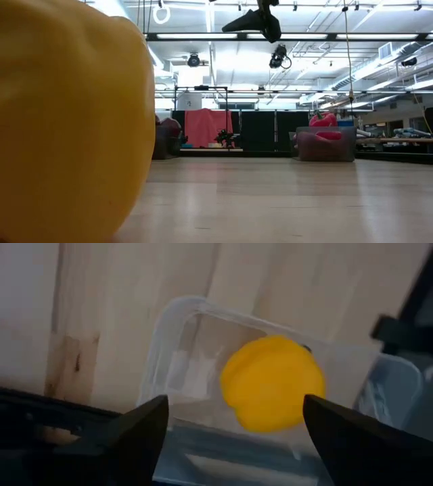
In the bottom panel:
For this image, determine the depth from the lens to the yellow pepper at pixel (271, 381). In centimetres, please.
17 cm.
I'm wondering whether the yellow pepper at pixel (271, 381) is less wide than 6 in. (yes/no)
Yes.
